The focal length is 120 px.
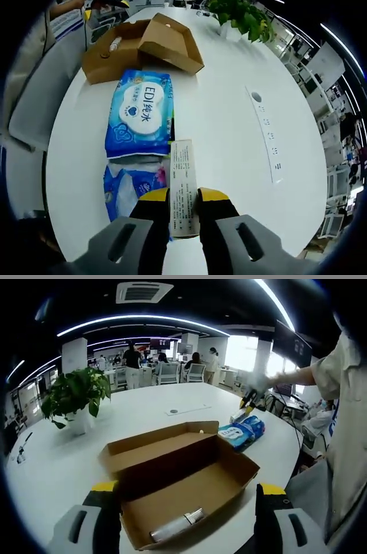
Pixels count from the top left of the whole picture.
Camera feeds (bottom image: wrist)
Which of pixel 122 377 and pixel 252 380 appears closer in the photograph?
pixel 252 380

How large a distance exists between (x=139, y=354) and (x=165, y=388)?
1969 millimetres

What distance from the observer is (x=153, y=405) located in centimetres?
67.0

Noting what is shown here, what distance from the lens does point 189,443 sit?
29.3 cm

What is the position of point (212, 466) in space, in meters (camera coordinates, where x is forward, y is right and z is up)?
(0.342, 0.068, -0.113)

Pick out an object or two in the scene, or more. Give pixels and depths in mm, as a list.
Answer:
- open brown cardboard shoe box (180, 477): 304 mm

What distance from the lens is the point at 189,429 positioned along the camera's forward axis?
0.450m

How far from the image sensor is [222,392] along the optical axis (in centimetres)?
104.2

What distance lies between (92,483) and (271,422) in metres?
0.925

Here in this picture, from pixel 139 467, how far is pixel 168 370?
8.930 feet

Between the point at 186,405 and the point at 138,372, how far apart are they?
2.317 m

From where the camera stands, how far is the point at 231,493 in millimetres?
266

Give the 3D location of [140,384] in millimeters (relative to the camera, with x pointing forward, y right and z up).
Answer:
(2682, -1217, 1086)

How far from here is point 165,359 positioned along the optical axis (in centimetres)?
245.9

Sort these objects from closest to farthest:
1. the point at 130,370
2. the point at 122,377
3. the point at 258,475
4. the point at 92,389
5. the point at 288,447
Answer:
the point at 258,475, the point at 92,389, the point at 288,447, the point at 130,370, the point at 122,377

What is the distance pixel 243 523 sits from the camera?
0.195 meters

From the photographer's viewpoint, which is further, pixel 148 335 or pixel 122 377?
pixel 148 335

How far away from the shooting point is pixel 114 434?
42.5 cm
